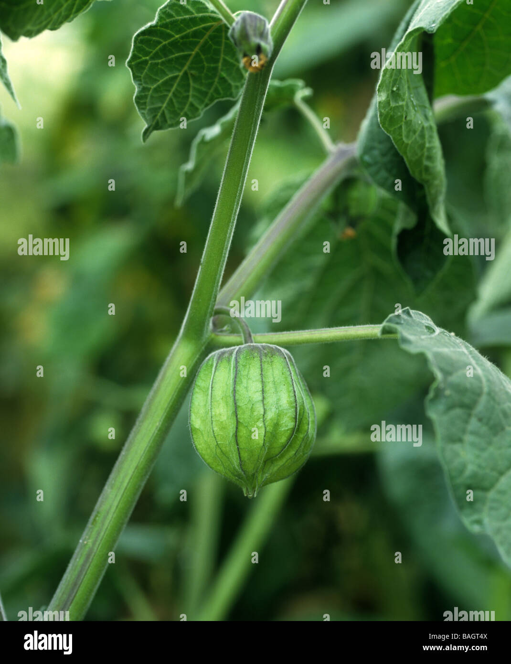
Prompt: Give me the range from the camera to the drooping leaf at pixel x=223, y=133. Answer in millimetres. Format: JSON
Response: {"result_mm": 349}

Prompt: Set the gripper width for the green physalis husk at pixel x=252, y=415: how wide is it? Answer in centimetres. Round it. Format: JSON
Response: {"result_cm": 3}

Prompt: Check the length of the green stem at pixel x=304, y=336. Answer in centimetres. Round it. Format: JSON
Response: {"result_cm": 4}

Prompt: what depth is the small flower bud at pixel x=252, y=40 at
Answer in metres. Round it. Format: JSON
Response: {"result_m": 0.25}

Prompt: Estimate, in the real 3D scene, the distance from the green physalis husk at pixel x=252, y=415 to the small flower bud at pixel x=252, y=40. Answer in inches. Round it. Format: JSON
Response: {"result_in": 3}

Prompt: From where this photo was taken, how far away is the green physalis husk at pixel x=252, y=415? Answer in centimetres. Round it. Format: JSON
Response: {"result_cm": 26}

